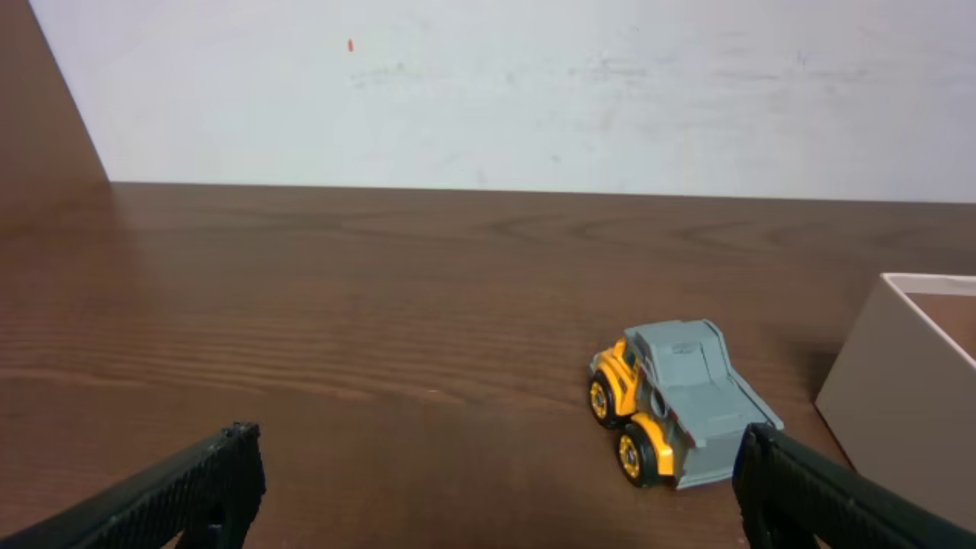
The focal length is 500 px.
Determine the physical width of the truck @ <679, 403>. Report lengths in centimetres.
7.7 centimetres.
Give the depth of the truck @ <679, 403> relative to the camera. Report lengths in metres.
0.243 metres.
